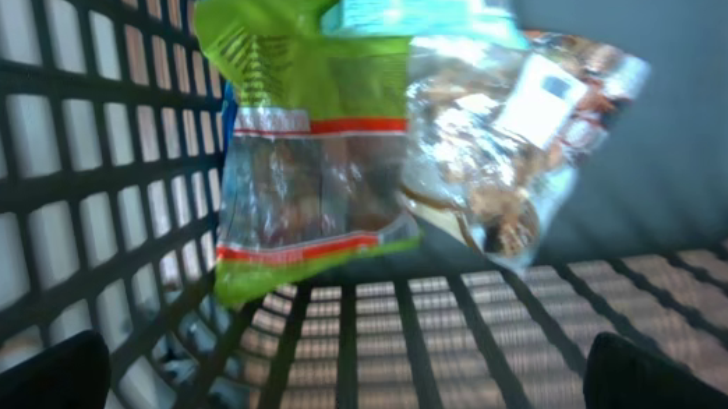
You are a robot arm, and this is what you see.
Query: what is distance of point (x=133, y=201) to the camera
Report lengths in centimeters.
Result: Approximately 18.8 cm.
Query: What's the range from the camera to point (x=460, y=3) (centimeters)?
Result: It's roughly 27.7 cm from the lens.
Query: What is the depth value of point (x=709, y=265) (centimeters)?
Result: About 29.2 cm from the camera.
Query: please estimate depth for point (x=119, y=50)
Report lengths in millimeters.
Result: Its depth is about 185 mm.
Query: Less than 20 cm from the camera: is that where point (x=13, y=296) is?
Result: yep
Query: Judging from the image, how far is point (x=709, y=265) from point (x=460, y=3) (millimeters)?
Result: Around 225 mm.
